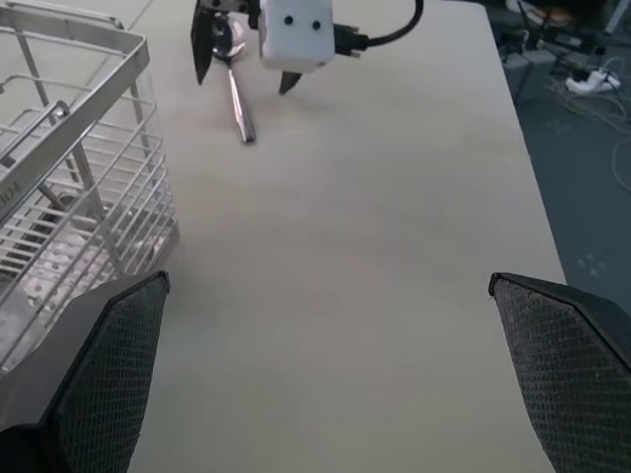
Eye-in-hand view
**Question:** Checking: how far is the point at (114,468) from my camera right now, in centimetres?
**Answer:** The point at (114,468) sits about 6.8 cm away.

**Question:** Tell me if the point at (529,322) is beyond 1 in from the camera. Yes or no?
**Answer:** yes

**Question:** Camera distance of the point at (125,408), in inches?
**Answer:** 2.9 in from the camera.

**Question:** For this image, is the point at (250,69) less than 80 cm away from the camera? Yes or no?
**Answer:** yes

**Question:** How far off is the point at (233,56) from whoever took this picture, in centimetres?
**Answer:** 45.3 cm or so.

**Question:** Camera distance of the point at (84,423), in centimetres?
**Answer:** I'd say 6.1 cm.

